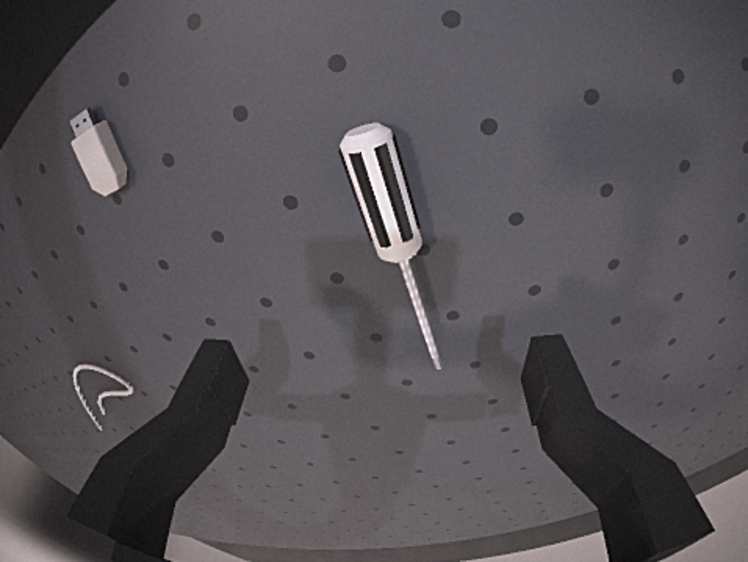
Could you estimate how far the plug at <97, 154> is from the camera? Approximately 0.115 m.
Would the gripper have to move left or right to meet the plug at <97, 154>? Left.
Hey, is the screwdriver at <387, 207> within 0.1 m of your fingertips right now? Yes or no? Yes.
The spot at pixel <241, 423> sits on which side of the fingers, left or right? Left.
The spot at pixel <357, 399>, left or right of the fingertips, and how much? 0.026 m to the left.
